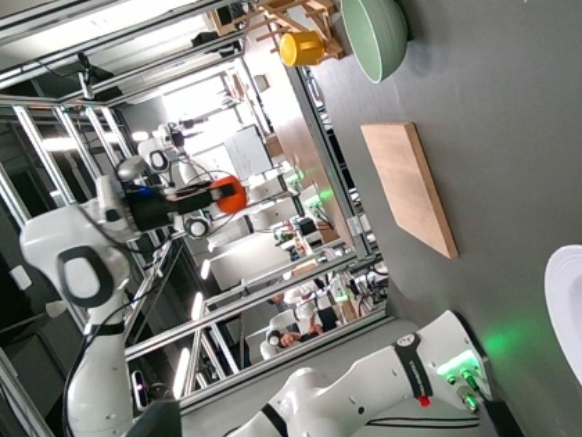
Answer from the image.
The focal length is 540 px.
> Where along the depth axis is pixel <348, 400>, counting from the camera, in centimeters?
98 centimeters.
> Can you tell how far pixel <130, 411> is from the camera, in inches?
33 inches.
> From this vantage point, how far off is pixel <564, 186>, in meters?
0.47 meters.
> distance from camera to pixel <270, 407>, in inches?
41 inches.
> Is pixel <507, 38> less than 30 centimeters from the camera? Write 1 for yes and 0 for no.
0
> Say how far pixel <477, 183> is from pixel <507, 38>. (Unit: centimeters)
24 centimeters.
